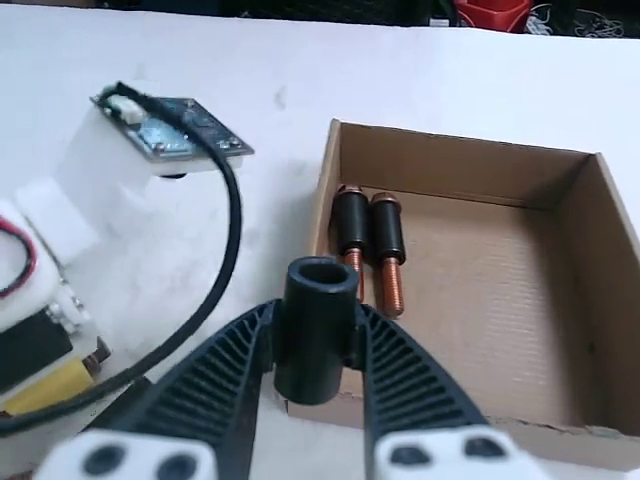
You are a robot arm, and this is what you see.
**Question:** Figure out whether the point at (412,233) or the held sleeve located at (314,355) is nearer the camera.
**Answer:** The held sleeve located at (314,355)

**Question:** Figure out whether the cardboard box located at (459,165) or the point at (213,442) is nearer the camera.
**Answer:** The point at (213,442)

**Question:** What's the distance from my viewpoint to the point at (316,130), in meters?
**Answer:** 0.329m

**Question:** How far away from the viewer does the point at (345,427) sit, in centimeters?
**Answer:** 20.3cm

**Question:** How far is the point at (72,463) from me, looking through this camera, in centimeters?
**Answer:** 6.9cm

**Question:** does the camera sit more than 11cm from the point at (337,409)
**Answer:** Yes

